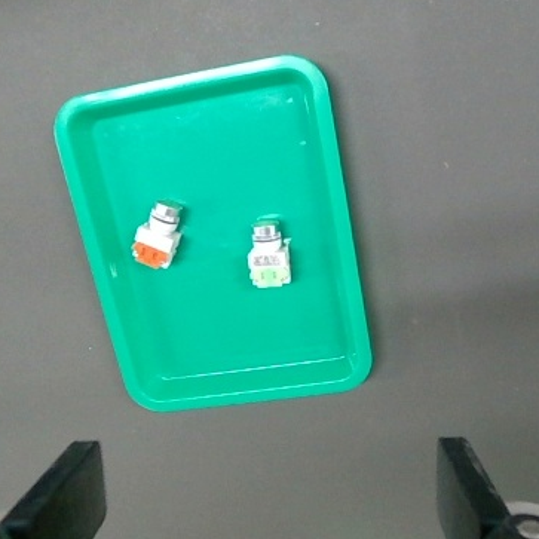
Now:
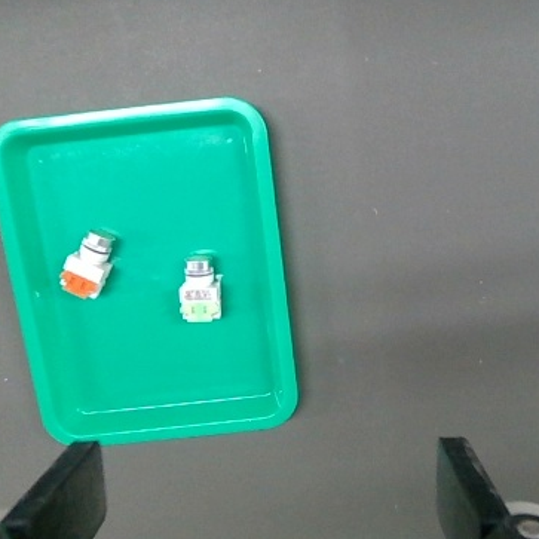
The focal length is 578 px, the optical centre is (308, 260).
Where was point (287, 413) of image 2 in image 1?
[361, 376]
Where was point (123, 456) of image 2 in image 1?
[205, 420]
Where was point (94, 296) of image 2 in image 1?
[165, 265]
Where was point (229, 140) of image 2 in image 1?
[289, 100]
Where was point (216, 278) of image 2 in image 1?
[283, 242]
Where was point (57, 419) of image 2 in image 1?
[139, 386]
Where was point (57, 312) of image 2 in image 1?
[132, 283]
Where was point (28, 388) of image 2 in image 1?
[111, 356]
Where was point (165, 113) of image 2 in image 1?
[223, 77]
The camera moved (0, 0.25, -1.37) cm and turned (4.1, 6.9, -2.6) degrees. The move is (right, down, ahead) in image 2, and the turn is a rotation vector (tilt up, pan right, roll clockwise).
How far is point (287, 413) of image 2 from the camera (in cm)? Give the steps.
Match in image 1: (361, 376)
Lens distortion: small
With the camera's turn undone = (361, 376) rotated by (-4.1, -6.9, 2.6) degrees = (285, 420)
Shift in y = 420 - 413 = 7 px, too small to triangulate
Depth by eye: about 59.0 cm
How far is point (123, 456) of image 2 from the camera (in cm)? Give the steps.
Match in image 1: (205, 420)
Lens distortion: small
With the camera's turn undone = (205, 420) rotated by (-4.1, -6.9, 2.6) degrees = (119, 464)
Shift in y = 464 - 456 = 8 px, too small to triangulate
Depth by eye: about 62.7 cm
